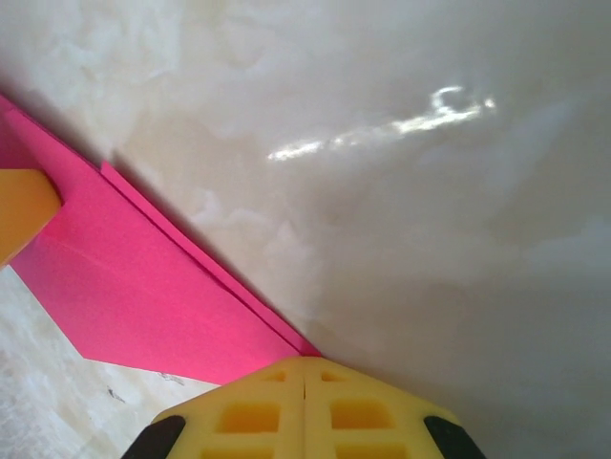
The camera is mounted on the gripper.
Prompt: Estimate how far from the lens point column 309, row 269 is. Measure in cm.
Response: Roughly 8.2 cm from the viewpoint.

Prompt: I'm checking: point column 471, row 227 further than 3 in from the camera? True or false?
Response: false

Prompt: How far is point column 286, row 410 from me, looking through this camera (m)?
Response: That's 0.065 m.

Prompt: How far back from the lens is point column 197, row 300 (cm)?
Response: That's 10.5 cm.

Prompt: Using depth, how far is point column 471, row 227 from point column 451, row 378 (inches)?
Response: About 1.2 in, straight-line.

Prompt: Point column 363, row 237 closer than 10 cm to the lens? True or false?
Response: true

